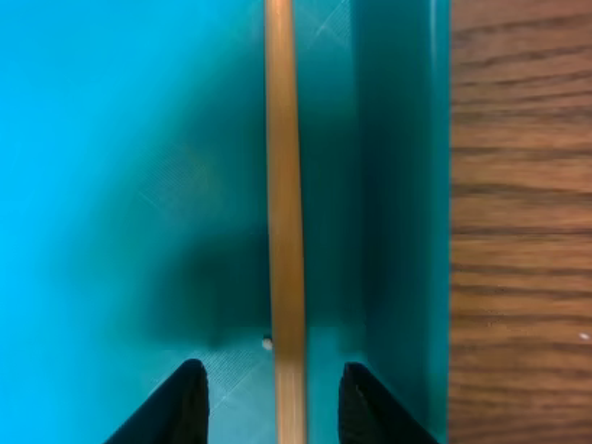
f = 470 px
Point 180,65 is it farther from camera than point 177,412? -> Yes.
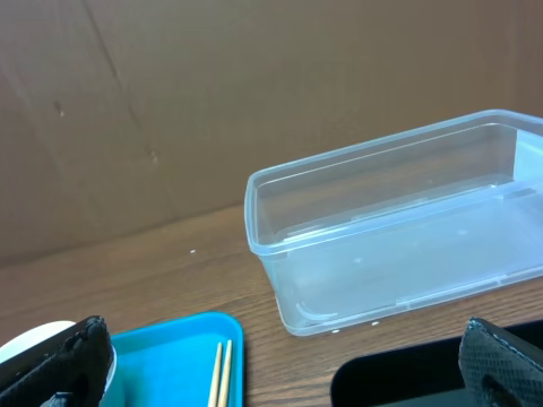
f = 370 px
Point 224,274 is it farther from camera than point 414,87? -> No.
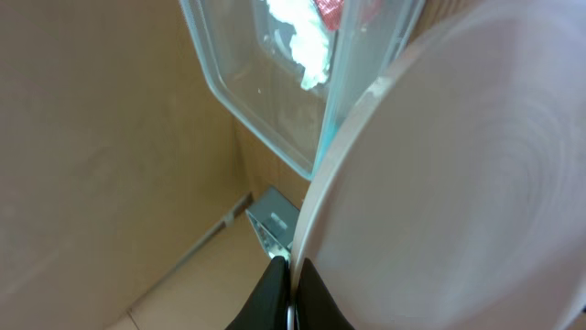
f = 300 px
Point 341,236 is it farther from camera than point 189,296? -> No.
